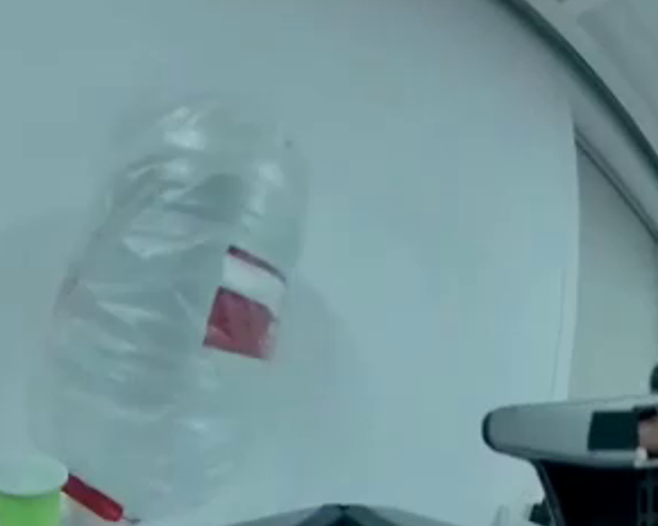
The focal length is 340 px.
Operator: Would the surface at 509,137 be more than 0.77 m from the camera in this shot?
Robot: yes
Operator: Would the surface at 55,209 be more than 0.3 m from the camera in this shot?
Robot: yes
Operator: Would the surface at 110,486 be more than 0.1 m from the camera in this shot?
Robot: yes
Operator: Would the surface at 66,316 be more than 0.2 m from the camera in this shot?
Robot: yes
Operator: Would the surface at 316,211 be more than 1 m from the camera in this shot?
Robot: no
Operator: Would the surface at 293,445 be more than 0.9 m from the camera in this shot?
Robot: no
